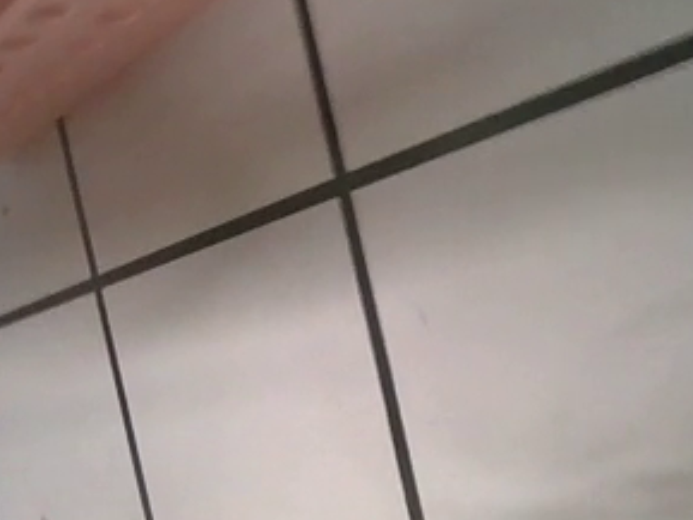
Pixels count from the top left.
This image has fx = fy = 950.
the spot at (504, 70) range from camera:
16.8 cm
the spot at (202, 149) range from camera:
22.8 cm
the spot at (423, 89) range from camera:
18.0 cm
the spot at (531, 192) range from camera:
16.6 cm
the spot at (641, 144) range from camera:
15.1 cm
